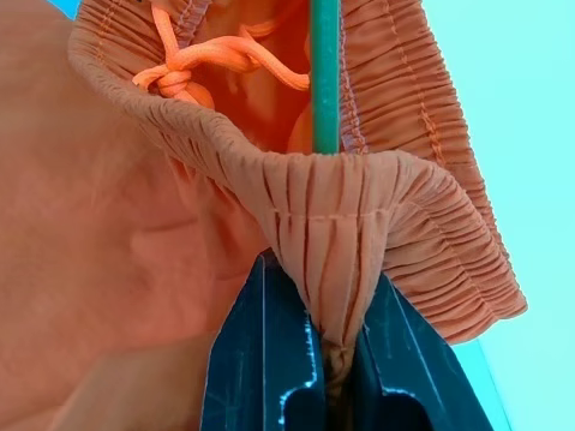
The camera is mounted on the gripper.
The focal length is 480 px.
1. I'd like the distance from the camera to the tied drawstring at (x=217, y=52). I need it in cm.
around 13.2 centimeters
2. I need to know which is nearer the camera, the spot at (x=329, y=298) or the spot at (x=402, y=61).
the spot at (x=329, y=298)
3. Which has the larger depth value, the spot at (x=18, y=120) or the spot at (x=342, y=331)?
the spot at (x=18, y=120)
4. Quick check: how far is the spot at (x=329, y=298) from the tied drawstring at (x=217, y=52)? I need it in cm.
around 9.0 centimeters
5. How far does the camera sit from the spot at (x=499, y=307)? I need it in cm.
around 11.9 centimeters
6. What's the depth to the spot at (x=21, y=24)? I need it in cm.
around 20.8 centimeters
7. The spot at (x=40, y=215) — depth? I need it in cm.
around 18.2 centimeters
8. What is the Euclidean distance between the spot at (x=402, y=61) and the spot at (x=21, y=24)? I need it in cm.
around 17.2 centimeters
